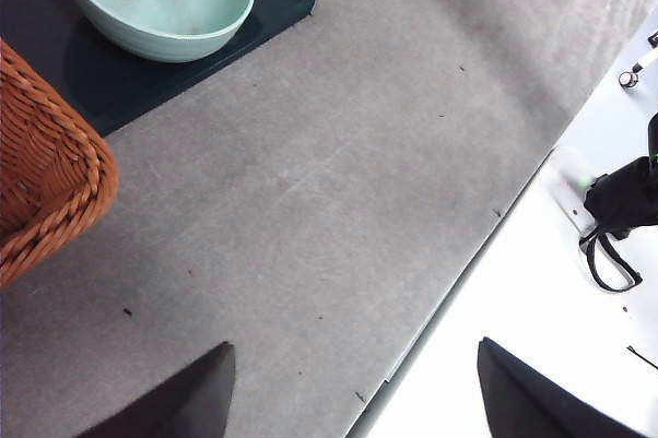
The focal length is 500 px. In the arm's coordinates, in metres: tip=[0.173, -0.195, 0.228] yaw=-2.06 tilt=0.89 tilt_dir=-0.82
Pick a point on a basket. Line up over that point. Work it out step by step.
Basket: at (59, 170)
Spot straight below the gripper: (228, 432)
Error right in the picture ≈ -0.112 m
Error up in the picture ≈ 0.123 m
Picture right, in the arm's axes = (cos(yaw), sin(yaw)) = (cos(-2.06), sin(-2.06)) = (-0.470, -0.883)
Picture up, in the arm's axes = (-sin(yaw), cos(yaw)) = (0.883, -0.470)
Move = error right · picture right + error up · picture up = -0.112 · (-0.470, -0.883) + 0.123 · (0.883, -0.470) = (0.161, 0.041) m
New position = tip + move = (0.173, -0.195) + (0.161, 0.041) = (0.334, -0.154) m
Length of the move = √(0.161² + 0.041²) = 0.166 m
Lined up before the move (within 0.02 m)? 0.166 ≥ 0.02, so no
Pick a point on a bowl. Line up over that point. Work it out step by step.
Bowl: at (164, 15)
Spot straight below the gripper: (228, 432)
Error right in the picture ≈ -0.085 m
Error up in the picture ≈ 0.288 m
Picture right, in the arm's axes = (cos(yaw), sin(yaw)) = (cos(-2.06), sin(-2.06)) = (-0.470, -0.883)
Picture up, in the arm's axes = (-sin(yaw), cos(yaw)) = (0.883, -0.470)
Move = error right · picture right + error up · picture up = -0.085 · (-0.470, -0.883) + 0.288 · (0.883, -0.470) = (0.294, -0.060) m
New position = tip + move = (0.173, -0.195) + (0.294, -0.060) = (0.467, -0.255) m
Length of the move = √(0.294² + (-0.060)²) = 0.300 m
Lined up before the move (within 0.02 m)? 0.300 ≥ 0.02, so no
